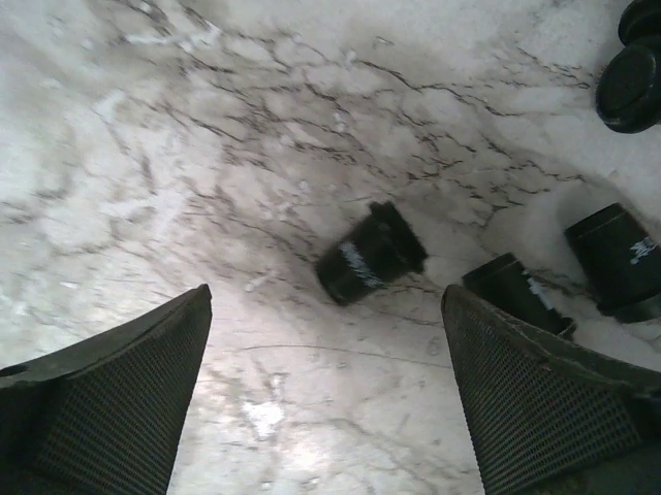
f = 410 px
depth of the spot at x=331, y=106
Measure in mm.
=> Depth: 191 millimetres.
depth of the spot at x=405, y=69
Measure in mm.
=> Depth: 188 millimetres.
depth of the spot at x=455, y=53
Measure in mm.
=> Depth: 186 millimetres.
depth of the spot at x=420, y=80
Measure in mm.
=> Depth: 188 millimetres.
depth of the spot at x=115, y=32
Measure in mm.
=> Depth: 197 millimetres.
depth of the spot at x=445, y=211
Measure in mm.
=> Depth: 189 millimetres.
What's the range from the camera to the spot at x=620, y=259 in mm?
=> 157 millimetres.
